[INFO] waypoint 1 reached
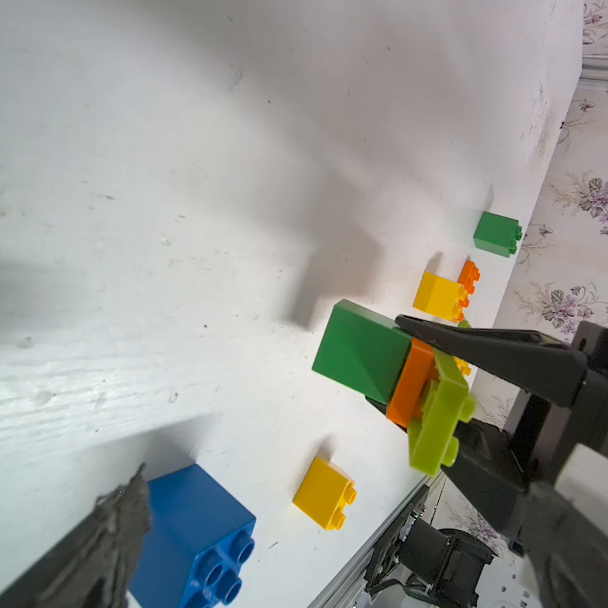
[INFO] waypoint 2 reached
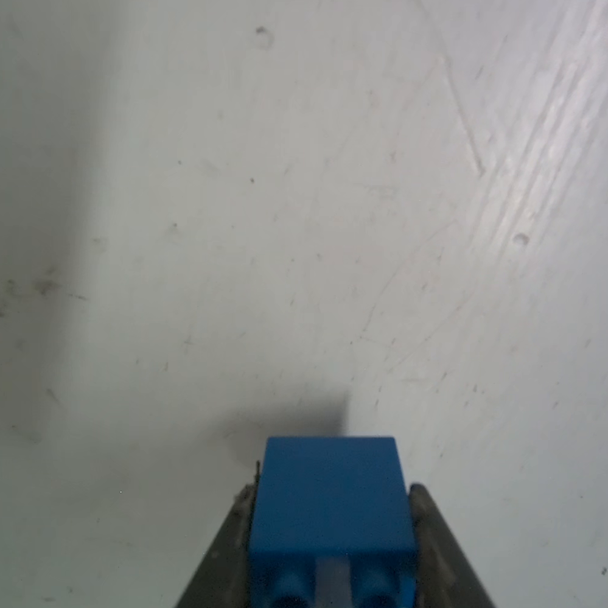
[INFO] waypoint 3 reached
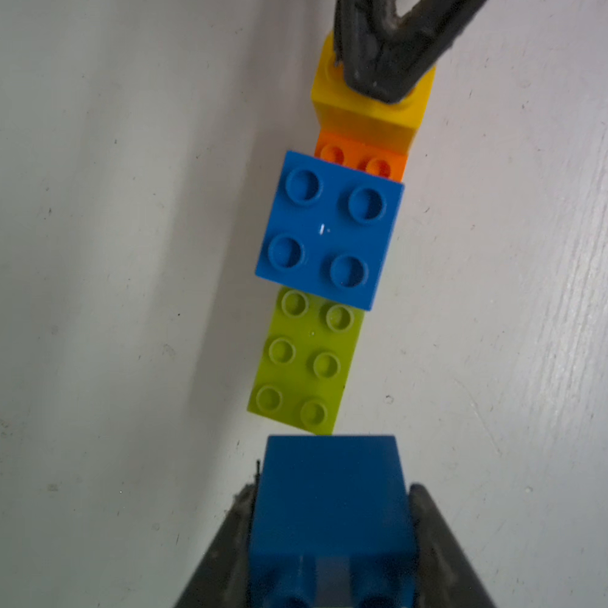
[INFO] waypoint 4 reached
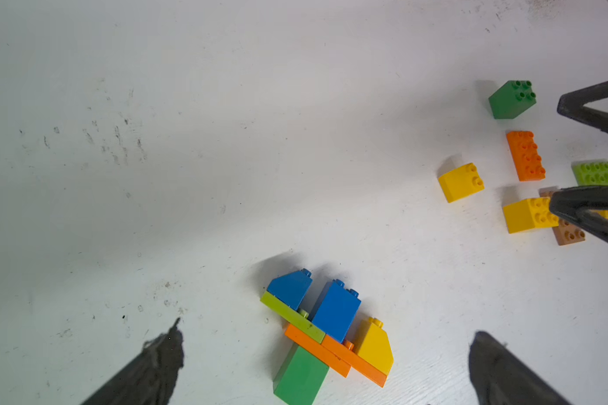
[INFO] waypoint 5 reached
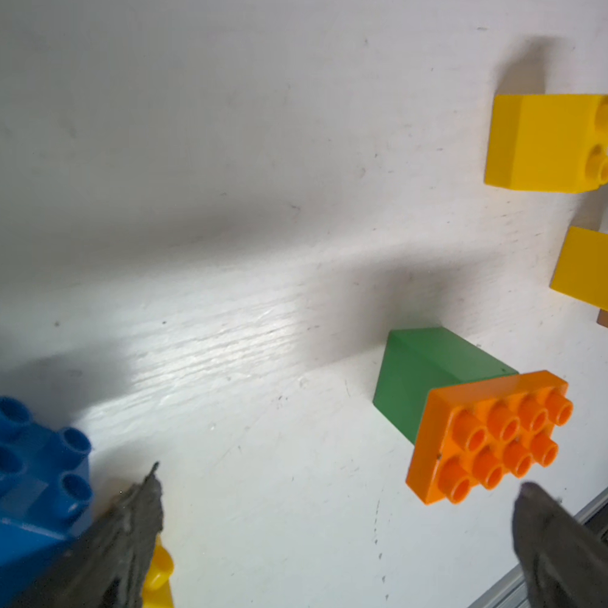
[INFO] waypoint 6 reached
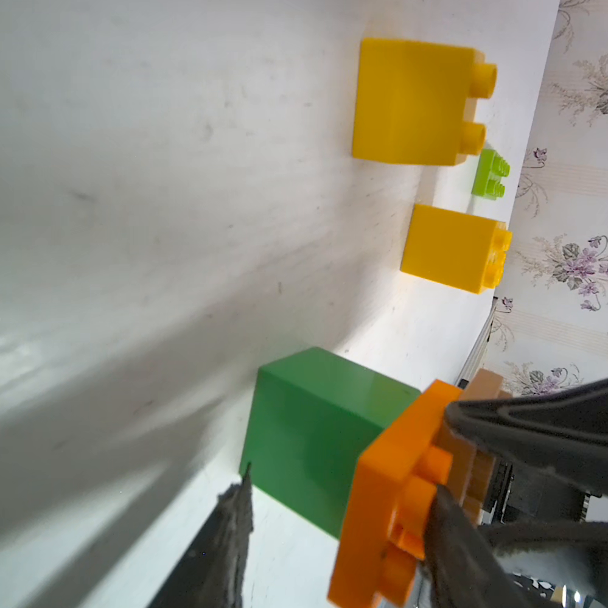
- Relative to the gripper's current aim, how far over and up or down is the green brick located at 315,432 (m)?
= 0.005 to the left and 0.007 up
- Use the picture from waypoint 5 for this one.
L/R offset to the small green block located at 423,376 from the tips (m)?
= 0.031 to the right
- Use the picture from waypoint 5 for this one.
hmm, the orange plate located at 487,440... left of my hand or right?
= right
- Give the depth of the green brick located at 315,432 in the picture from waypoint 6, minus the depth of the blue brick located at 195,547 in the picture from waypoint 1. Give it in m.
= -0.035
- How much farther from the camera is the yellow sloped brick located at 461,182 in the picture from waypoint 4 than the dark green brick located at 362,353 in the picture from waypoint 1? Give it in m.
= 0.145
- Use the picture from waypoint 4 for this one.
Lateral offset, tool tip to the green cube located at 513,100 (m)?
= 0.242 to the right
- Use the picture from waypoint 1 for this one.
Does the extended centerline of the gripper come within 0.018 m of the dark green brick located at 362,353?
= no
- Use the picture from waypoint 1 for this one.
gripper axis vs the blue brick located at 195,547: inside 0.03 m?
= no
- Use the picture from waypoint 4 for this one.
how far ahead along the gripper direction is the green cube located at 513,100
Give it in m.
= 0.315
